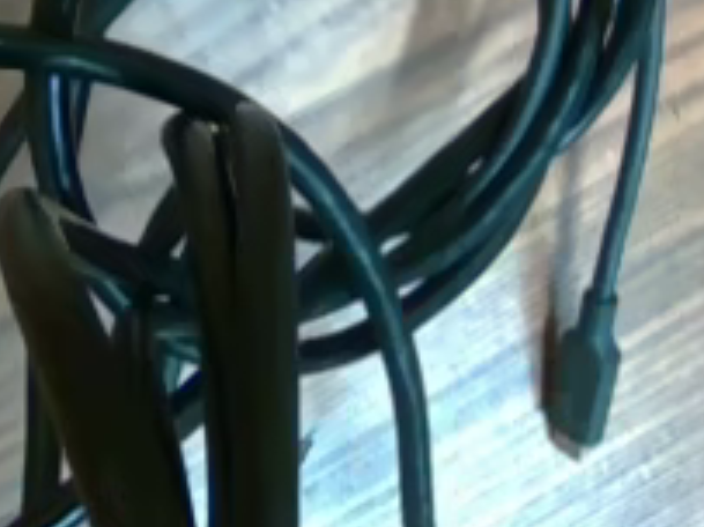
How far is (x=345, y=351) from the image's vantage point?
22.1 cm

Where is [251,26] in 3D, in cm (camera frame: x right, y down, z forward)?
(-1.9, -4.3, 20.2)

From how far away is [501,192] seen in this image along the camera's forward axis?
21.3cm

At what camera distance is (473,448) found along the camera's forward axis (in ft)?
0.794

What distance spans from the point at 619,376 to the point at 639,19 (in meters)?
0.085

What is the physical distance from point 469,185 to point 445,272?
18 mm

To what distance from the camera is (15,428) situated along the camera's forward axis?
211 millimetres

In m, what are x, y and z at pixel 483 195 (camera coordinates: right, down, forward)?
(0.024, -0.013, 0.213)

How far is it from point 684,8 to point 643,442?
0.305 ft

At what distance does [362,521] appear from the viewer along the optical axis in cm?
23.9

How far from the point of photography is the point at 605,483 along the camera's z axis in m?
0.254

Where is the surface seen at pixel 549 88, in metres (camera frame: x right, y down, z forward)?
(0.035, -0.032, 0.207)

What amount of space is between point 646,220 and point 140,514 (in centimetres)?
18.2

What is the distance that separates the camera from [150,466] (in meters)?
0.074

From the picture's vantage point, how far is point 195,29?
0.654 feet

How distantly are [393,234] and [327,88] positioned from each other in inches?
1.18

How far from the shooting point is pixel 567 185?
230mm
